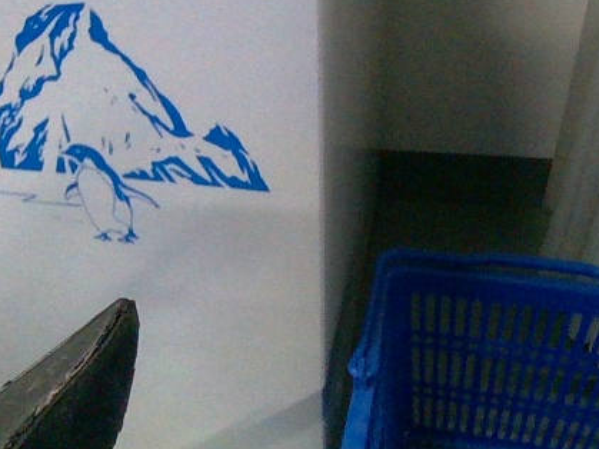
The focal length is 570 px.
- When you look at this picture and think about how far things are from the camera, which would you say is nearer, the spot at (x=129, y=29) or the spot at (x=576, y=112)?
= spot at (x=129, y=29)
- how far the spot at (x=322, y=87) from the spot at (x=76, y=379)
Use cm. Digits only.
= 28.6
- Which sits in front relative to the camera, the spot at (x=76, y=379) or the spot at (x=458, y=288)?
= spot at (x=76, y=379)
